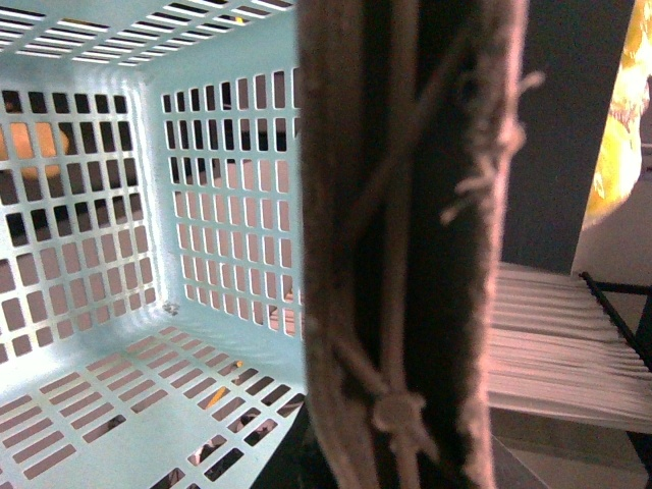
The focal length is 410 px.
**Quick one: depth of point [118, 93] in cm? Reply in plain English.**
About 30.6 cm.

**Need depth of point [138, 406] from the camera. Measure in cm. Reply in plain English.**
Close to 27.0 cm.

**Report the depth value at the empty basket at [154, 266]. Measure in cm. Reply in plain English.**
Approximately 35.5 cm.

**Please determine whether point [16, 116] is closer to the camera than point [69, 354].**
Yes.

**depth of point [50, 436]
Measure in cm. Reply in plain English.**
Roughly 25.0 cm from the viewpoint.

